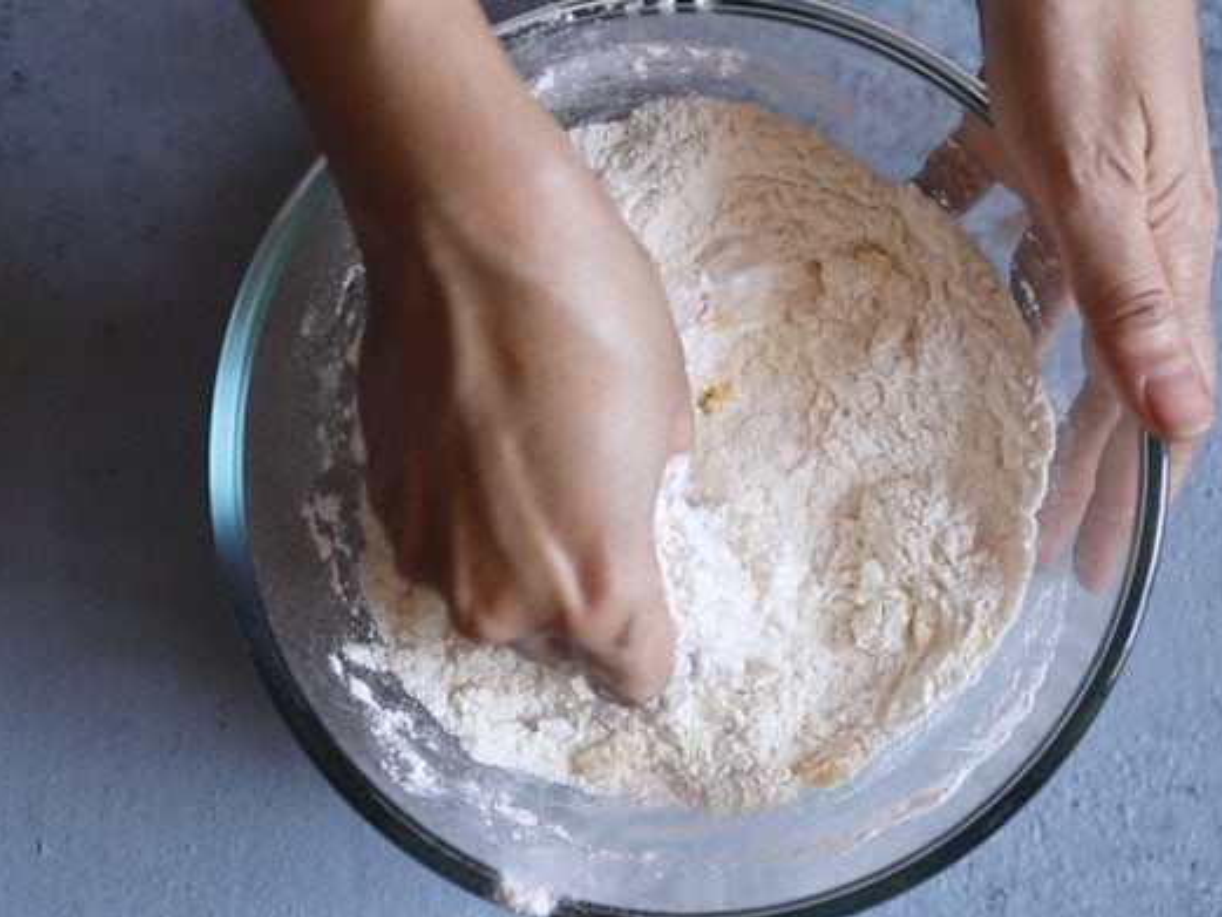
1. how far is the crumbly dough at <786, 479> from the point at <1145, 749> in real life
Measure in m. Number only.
0.138
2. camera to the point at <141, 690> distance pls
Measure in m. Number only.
0.748
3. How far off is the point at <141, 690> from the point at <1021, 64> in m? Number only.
0.303
